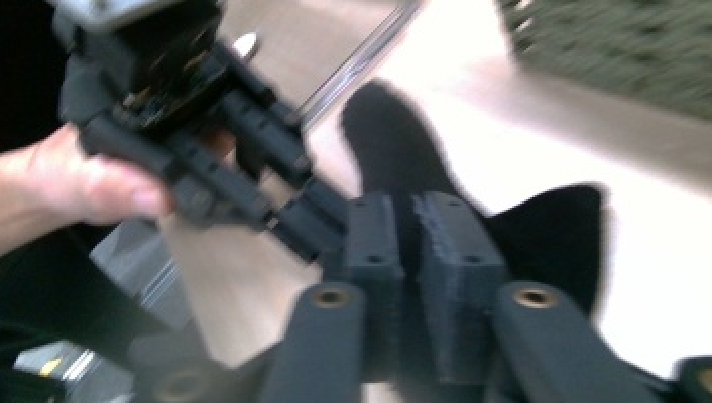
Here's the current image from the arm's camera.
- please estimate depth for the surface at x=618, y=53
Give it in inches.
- 6.0 in
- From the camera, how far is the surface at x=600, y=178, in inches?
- 6.1 in
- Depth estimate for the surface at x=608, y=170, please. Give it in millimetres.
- 156 mm
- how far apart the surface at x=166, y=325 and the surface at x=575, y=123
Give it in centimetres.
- 48.8 cm
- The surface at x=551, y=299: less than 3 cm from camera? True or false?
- false
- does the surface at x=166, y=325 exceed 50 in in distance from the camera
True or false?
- false
